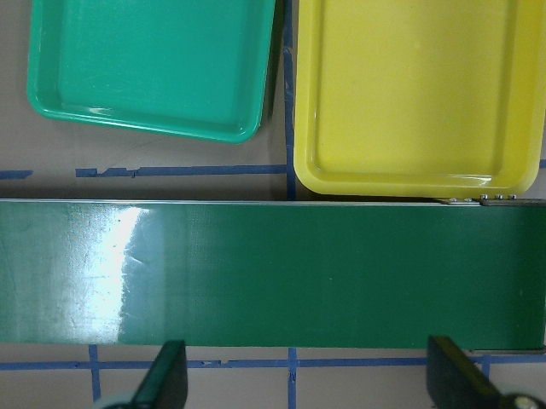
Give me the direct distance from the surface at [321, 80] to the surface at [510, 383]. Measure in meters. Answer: 0.434 meters
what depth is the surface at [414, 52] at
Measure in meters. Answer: 0.437 meters
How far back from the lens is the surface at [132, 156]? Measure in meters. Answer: 0.456 meters
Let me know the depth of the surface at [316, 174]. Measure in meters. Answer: 0.434 meters
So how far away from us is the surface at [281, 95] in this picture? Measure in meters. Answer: 0.446 meters
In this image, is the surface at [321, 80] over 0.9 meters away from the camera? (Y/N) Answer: N
